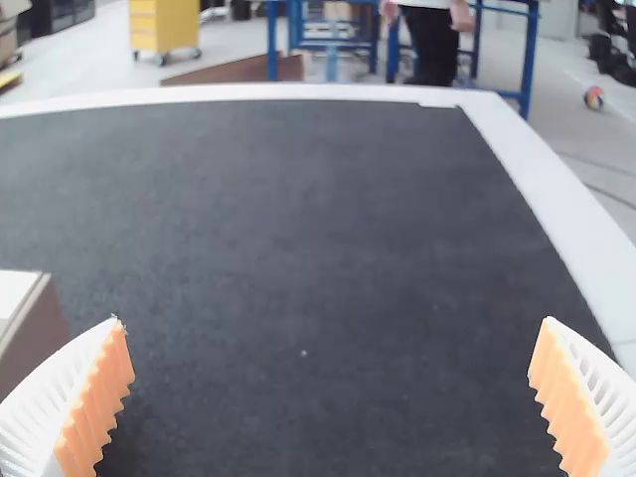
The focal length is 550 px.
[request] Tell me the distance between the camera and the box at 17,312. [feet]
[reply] 0.9ft
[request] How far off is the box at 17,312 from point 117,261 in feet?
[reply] 0.7ft
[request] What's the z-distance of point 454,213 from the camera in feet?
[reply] 1.9ft
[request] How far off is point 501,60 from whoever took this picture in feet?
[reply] 15.8ft
